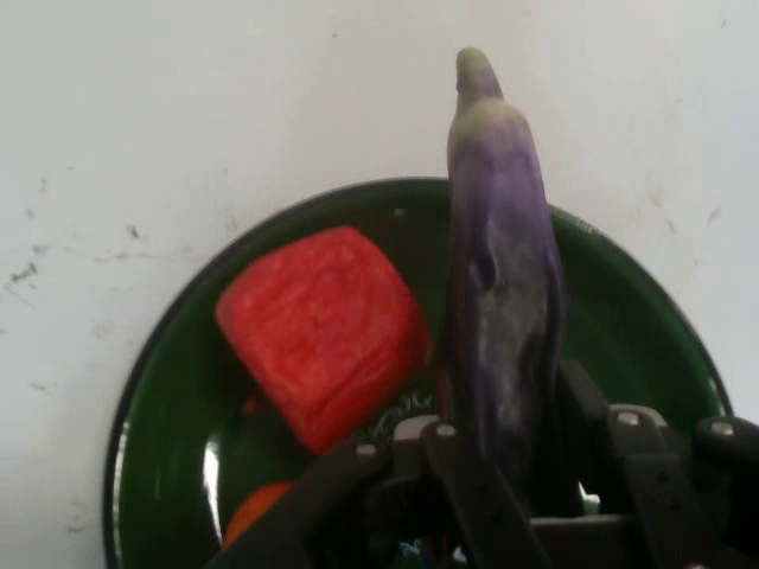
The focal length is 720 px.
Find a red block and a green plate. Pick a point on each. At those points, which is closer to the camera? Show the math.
Red block: at (320, 319), depth ≈ 23.3 cm
Green plate: at (187, 455), depth ≈ 26.8 cm
Compare the depths: 23.3 < 26.8
Closer to the camera: red block
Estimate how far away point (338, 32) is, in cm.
32.5
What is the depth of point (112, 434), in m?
0.256
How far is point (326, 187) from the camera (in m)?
0.306
